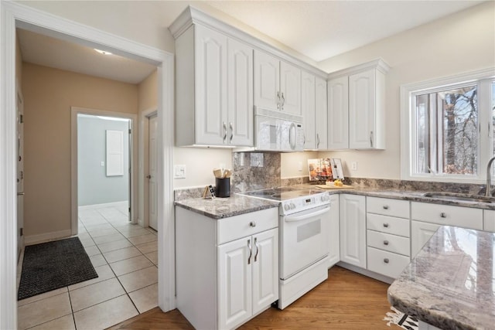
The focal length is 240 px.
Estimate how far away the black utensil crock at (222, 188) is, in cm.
223.8
